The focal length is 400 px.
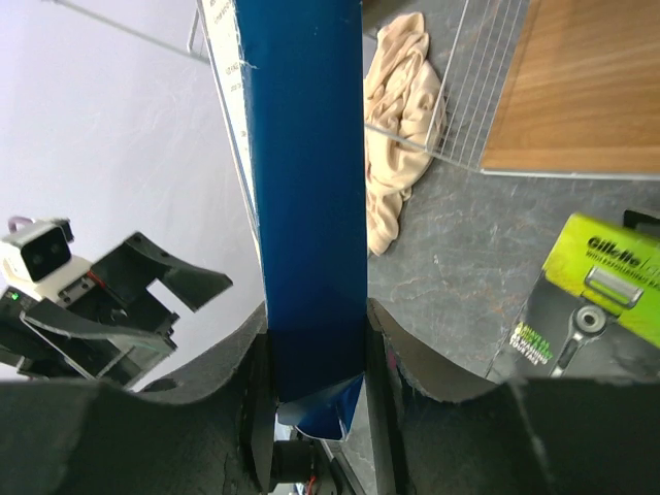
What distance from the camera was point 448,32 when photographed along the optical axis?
0.554 m

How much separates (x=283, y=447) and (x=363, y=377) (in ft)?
1.894

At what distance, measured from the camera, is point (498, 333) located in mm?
379

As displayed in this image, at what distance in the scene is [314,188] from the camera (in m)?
0.106

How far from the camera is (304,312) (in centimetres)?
11.6

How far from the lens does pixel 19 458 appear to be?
0.101 feet

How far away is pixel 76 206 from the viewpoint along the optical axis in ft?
2.389

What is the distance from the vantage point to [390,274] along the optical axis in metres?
0.571

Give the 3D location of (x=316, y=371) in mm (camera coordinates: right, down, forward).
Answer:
(-4, 37, 122)

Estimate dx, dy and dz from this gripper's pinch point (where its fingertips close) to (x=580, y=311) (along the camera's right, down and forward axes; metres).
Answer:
(0.166, 0.021, 0.112)

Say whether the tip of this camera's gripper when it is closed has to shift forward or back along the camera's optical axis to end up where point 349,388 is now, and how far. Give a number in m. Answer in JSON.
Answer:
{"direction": "back", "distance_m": 0.019}

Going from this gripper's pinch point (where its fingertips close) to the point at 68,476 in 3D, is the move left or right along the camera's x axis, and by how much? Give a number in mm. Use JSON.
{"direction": "left", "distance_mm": 19}

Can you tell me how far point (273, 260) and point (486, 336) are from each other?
13.40 inches

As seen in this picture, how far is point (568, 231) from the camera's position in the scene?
27.9 centimetres

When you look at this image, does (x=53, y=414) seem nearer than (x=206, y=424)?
Yes

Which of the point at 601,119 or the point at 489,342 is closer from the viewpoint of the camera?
the point at 601,119

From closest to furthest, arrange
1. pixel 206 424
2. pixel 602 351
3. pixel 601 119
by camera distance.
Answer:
pixel 206 424 → pixel 602 351 → pixel 601 119

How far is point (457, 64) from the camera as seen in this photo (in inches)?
20.55

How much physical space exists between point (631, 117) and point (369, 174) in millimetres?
318

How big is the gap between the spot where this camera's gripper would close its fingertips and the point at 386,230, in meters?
0.422

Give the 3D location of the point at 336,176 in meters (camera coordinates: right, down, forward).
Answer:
(0.002, -0.019, 0.106)

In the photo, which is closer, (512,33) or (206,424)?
(206,424)

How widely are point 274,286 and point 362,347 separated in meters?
0.034

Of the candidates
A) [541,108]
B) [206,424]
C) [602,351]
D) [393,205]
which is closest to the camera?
[206,424]

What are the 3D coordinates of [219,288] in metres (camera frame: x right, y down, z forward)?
(-0.103, 0.038, 0.382)

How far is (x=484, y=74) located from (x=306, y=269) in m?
0.457

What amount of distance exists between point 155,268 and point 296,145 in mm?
339
